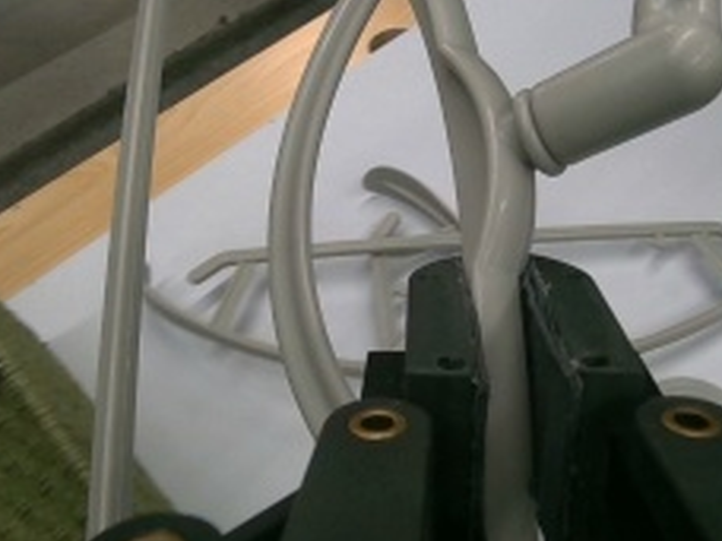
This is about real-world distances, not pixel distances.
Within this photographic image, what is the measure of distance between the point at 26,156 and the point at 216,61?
0.434 m

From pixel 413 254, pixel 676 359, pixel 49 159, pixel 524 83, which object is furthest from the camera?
pixel 49 159

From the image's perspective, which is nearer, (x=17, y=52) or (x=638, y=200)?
(x=638, y=200)

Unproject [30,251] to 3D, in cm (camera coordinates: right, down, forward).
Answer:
(-22.3, -1.3, 48.9)

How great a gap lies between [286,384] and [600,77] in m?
0.325

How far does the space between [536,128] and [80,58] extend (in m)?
1.668

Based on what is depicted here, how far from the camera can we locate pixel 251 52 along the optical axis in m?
1.543

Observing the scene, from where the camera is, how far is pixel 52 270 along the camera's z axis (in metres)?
0.474

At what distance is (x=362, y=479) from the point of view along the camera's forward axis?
2.50 inches

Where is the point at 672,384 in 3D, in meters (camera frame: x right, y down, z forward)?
(0.174, 0.064, 0.367)

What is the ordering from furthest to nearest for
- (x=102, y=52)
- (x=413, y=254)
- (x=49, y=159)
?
(x=102, y=52)
(x=49, y=159)
(x=413, y=254)

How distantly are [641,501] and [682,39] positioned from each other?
0.059 m

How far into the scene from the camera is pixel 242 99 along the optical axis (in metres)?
0.559

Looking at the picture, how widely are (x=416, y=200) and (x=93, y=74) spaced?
1296mm

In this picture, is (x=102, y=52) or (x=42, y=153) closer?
(x=42, y=153)

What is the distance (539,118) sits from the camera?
0.304 feet

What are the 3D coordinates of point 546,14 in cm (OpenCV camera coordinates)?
(15.8, -21.8, 57.1)

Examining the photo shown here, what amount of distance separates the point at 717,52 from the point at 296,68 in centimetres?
51.8

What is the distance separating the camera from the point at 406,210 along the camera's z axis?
45.8 cm

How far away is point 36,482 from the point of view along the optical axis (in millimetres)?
372

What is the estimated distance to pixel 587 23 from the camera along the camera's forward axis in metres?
0.558

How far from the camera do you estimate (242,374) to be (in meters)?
0.403

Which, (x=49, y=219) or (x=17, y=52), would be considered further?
(x=17, y=52)
